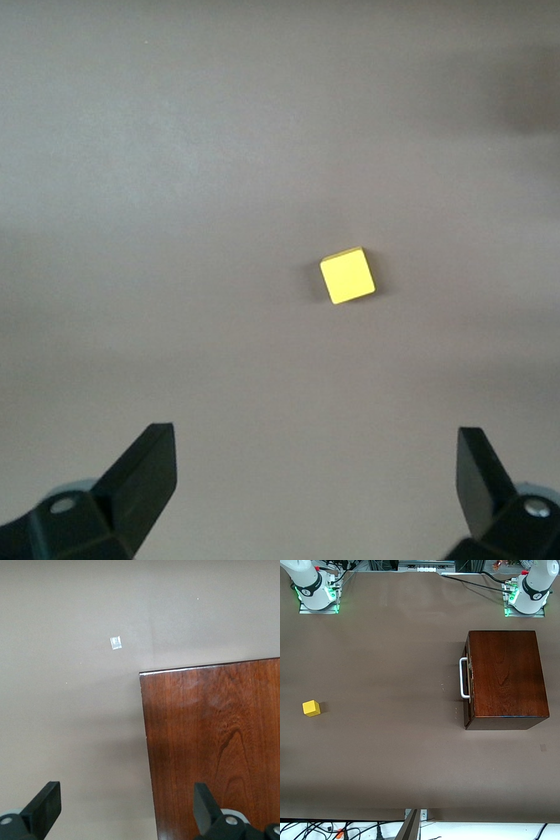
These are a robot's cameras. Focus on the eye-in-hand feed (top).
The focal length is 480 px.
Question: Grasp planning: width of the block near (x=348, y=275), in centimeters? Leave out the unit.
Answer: 5.2

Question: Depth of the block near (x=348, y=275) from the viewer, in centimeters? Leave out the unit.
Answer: 52.8

